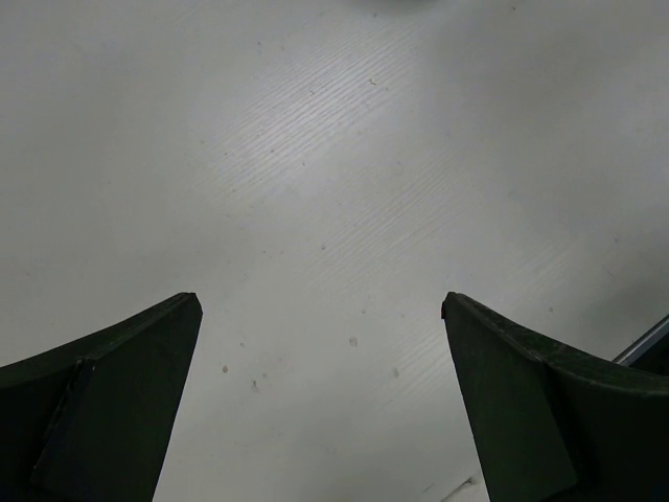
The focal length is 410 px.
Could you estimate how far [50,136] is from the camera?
322 mm

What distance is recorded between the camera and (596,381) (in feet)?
0.23

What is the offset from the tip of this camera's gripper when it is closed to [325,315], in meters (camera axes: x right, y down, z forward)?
(-0.004, 0.033, 0.195)

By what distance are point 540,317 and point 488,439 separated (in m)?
0.29

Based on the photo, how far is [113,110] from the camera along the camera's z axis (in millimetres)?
326

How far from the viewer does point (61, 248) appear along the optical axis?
12.74 inches

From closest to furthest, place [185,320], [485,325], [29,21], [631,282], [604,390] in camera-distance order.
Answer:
[604,390], [485,325], [185,320], [29,21], [631,282]

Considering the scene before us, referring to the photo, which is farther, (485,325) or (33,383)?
(485,325)

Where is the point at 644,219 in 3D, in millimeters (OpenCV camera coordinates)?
(281, -35, 371)

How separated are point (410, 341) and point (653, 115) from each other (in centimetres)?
30.5

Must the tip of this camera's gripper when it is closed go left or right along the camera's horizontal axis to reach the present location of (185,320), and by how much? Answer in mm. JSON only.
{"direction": "left", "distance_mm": 45}

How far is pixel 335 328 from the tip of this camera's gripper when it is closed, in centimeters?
20.1

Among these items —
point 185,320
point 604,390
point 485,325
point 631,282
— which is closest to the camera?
point 604,390

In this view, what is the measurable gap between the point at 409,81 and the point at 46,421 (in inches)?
13.76

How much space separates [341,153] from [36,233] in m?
0.25

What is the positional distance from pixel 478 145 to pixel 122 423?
0.34m

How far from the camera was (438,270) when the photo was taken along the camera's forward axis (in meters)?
0.35

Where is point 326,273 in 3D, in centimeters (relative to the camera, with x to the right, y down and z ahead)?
(-0.9, 1.4, 34.4)

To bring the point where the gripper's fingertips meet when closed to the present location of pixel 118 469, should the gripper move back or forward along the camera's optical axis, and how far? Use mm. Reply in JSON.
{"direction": "back", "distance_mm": 54}

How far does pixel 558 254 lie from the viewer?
363 millimetres

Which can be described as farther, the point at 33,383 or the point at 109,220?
the point at 109,220

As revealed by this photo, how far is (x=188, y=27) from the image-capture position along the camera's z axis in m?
0.33

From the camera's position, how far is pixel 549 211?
0.36m

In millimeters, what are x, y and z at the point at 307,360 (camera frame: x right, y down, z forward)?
(-25, 87, 343)

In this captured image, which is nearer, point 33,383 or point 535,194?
point 33,383

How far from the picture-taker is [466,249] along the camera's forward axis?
35.5 cm

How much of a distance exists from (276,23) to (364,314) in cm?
25.4
